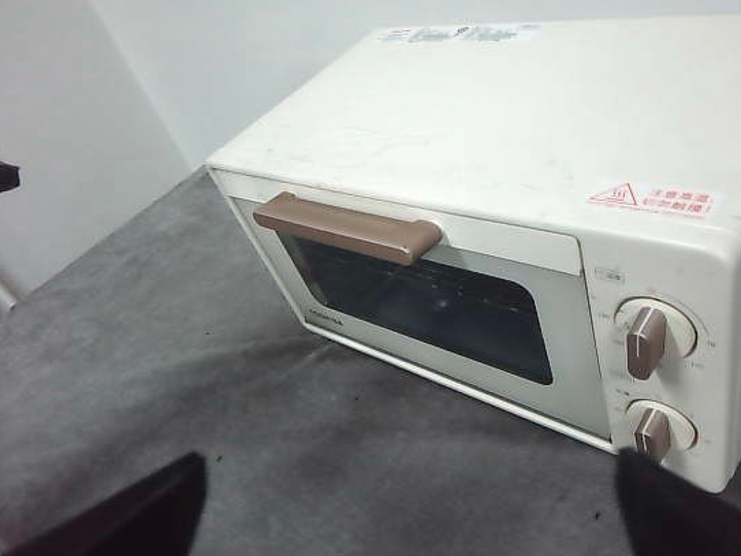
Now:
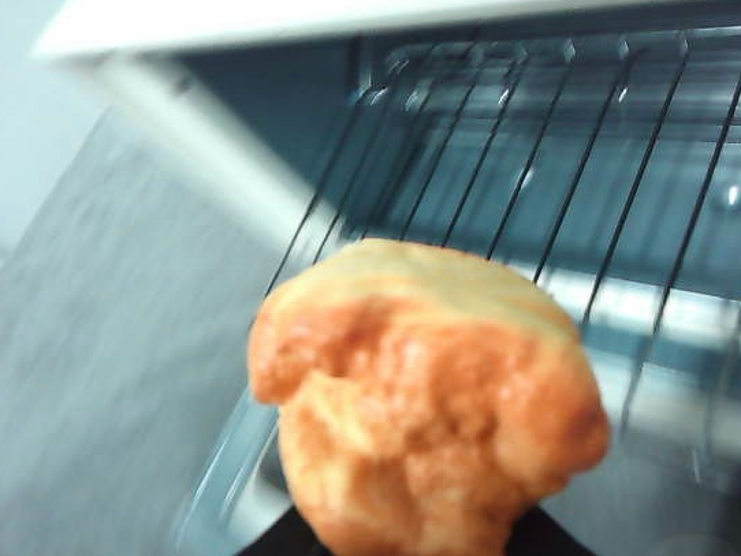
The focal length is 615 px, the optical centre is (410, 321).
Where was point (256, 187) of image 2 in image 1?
[287, 263]
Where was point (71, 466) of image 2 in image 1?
[73, 427]
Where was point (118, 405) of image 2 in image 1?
[124, 391]
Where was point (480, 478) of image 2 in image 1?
moved
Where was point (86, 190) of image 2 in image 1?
[135, 243]
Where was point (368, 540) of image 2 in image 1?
moved
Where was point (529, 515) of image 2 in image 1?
on the gripper
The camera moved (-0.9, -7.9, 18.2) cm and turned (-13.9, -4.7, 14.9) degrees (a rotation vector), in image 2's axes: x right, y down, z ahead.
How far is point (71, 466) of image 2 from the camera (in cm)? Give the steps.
In image 1: (73, 427)
Lens distortion: small
Corrected for the turn = (73, 427) rotated by (13.9, 4.7, -14.9) degrees = (160, 349)
Parallax in y = 349 - 466 = -117 px
Pixels from centre = 349 - 321 = 28 px
Depth = (focal length * move down - pixels from centre * move ahead) / parallax = (615 * (-7.9) - 28 * 18.2) / (-117) = (-4858.5 - 509.6) / (-117) = -5368.1 / (-117) = 45.9 cm
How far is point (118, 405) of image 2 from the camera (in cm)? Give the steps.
In image 1: (124, 391)
Lens distortion: small
Corrected for the turn = (124, 391) rotated by (13.9, 4.7, -14.9) degrees = (193, 305)
Parallax in y = 305 - 405 = -100 px
Pixels from centre = 305 - 321 = -16 px
Depth = (focal length * move down - pixels from centre * move ahead) / parallax = (615 * (-7.9) - (-16) * 18.2) / (-100) = (-4858.5 - (-291.2)) / (-100) = -4567.3 / (-100) = 45.7 cm
